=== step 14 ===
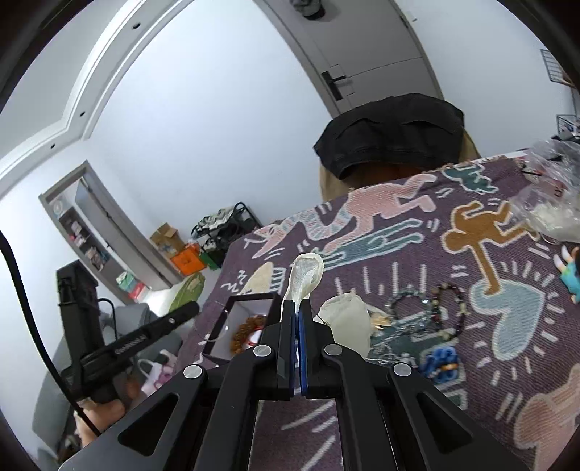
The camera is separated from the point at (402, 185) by 41 cm.
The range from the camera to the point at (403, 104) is 50 cm.
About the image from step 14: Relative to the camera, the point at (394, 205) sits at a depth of 41 cm.
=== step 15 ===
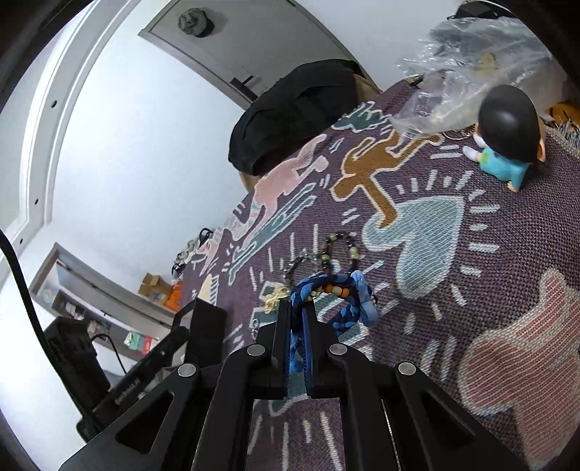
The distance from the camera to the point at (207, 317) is 32 cm.
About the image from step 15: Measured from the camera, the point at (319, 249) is 27 cm away.
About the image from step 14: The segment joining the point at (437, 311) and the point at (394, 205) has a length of 25 cm.
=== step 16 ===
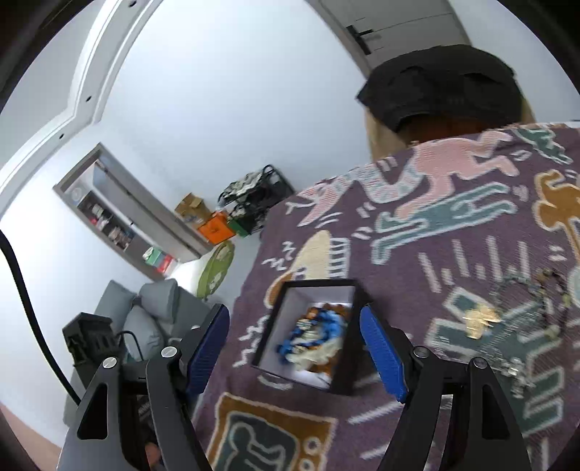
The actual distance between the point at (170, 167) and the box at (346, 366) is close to 250 cm.
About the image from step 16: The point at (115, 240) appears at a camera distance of 267 cm.
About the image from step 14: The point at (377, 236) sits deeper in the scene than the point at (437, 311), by 16 cm.
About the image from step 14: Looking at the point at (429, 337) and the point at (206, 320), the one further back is the point at (206, 320).
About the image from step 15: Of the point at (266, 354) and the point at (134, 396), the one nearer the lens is the point at (266, 354).
